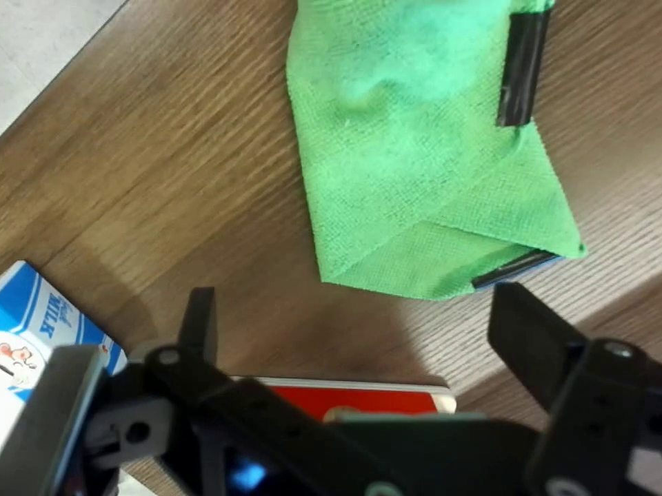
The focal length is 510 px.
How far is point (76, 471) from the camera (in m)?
0.084
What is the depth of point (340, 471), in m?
0.072
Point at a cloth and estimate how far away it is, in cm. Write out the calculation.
Location: (436, 198)
Opposite edges: (301, 159), (535, 126)
Size in the image = sqrt((535 - 301)^2 + (159 - 126)^2) = 236 px
Physical size ≈ 10.9 cm
Depth = focal length * physical size / size in the image = 510 * 10.9 / 236 = 23.6 cm
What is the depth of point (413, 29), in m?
0.194
